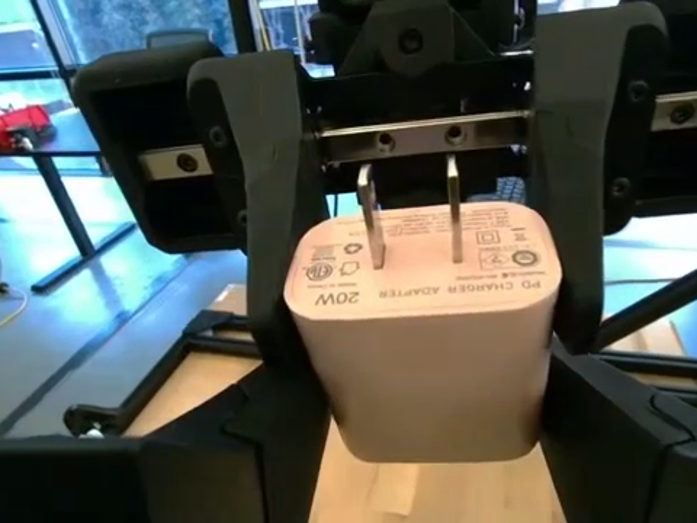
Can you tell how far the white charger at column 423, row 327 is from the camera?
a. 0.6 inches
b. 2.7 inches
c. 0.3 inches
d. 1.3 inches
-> b
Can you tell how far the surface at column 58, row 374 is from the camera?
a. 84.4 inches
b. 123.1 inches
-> a
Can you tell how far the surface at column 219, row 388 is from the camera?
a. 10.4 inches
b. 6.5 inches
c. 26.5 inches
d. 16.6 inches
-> c
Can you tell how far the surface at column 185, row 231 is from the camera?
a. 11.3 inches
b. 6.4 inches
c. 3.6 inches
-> b
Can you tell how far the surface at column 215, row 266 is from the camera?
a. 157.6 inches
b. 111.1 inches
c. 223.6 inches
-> b
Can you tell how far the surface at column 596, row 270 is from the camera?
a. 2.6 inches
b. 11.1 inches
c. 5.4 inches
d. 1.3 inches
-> a
